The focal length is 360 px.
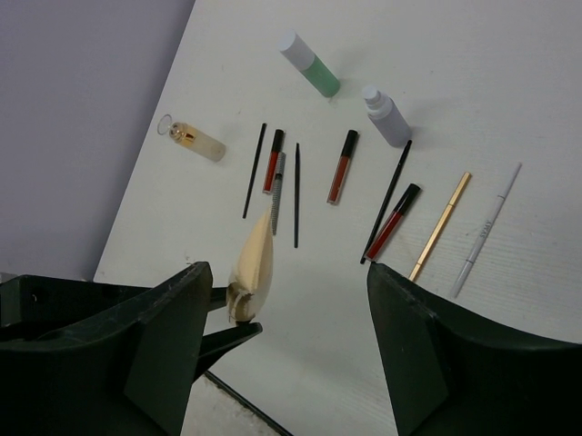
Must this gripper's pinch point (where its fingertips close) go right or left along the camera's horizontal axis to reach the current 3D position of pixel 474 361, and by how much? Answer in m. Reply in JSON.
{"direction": "right", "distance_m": 0.032}

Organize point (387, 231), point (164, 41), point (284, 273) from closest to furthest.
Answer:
point (387, 231) < point (284, 273) < point (164, 41)

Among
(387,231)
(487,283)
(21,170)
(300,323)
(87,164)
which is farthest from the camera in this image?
(87,164)

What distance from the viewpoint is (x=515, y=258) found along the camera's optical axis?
0.346m

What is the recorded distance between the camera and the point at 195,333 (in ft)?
0.399

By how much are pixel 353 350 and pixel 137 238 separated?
0.507 metres

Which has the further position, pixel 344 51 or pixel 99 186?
pixel 99 186

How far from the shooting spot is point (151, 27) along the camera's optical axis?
80.1 centimetres

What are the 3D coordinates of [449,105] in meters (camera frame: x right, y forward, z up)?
(0.192, 0.422, 0.132)

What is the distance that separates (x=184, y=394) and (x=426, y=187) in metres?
0.370

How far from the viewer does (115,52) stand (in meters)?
0.755

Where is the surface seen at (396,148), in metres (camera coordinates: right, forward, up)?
(0.135, 0.448, 0.085)

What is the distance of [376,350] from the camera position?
0.400m

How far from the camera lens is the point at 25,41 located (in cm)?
63.7

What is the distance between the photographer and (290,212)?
1.703 ft

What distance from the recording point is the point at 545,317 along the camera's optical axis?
0.321 m

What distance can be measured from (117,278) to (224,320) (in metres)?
0.330

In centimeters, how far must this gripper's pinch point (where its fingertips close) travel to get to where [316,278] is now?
32.5

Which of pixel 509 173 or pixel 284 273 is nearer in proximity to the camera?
pixel 509 173

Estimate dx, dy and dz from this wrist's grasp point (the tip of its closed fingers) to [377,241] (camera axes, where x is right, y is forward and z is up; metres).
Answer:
(0.106, 0.275, -0.008)

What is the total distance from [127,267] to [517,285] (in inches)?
26.37

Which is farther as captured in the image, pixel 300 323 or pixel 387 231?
pixel 300 323

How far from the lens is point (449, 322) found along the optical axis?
3.15 inches

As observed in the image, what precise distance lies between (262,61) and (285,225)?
0.321 meters

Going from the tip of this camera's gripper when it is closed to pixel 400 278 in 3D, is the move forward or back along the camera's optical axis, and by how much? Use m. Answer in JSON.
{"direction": "back", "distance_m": 0.034}

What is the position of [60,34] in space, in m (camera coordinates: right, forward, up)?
(-0.434, 0.675, 0.347)

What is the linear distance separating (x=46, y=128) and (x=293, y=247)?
1.832 ft
